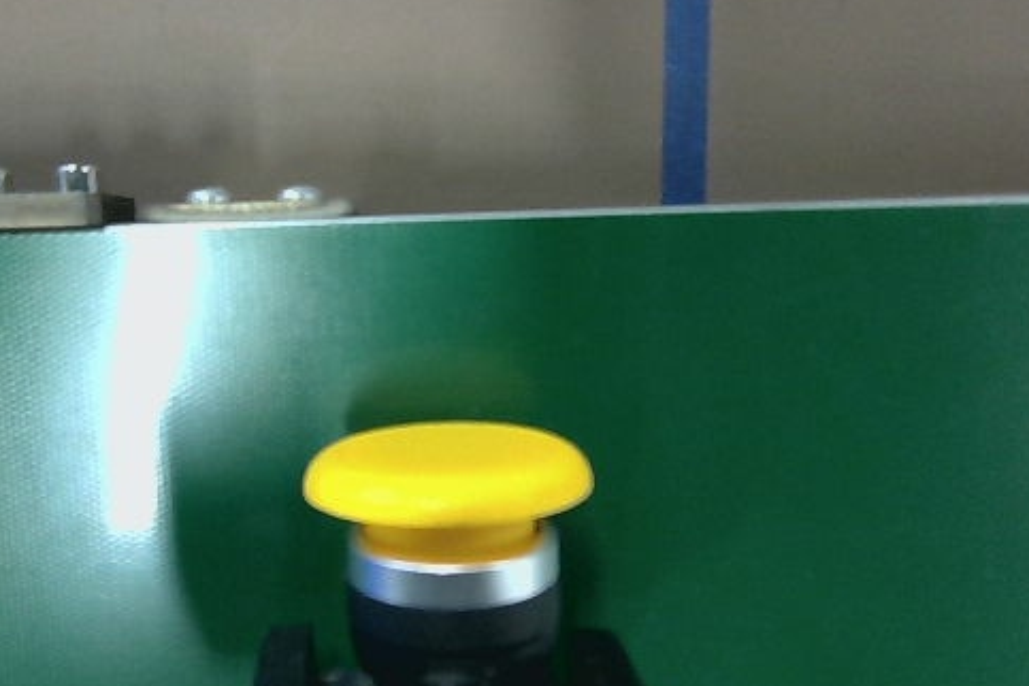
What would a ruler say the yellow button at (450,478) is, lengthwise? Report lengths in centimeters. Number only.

4.0

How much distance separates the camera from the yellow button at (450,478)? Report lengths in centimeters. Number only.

13.3

